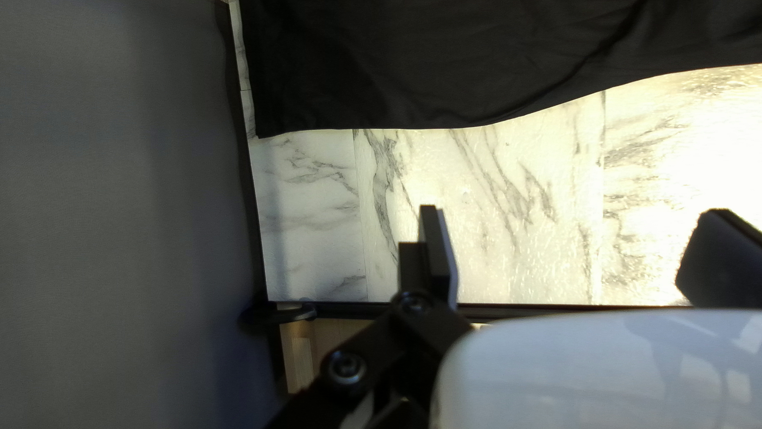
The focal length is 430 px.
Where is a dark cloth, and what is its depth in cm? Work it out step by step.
Location: (369, 63)
Endpoints: (249, 68), (699, 68)
Apparent span = 699 - 249 = 450 px
Real span ~ 53.8 cm
Distance from the camera = focal length * real span / apparent span = 430 * 53.8 / 450 = 51.4 cm
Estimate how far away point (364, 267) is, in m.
0.606
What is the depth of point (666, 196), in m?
0.500
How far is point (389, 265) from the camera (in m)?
0.597
